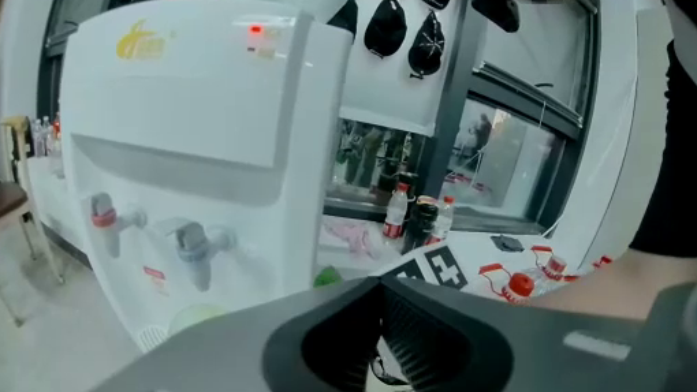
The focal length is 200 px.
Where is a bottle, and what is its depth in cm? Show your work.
Pixel: (395, 219)
Edge pixels: (391, 238), (402, 183)
Apparent size = √((402 - 391)² + (238 - 183)²) = 56 px
Physical size ≈ 19.6 cm
Distance from the camera = focal length · physical size / apparent size = 200 · 19.6 / 56 = 70.0 cm
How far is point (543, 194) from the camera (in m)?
1.038
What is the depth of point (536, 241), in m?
0.948
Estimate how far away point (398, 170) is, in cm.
92.5
